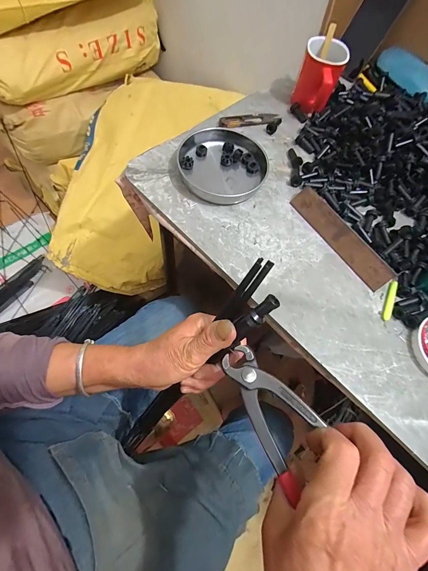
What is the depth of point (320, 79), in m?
0.461
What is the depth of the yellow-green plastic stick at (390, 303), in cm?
38.8
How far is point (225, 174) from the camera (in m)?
0.434
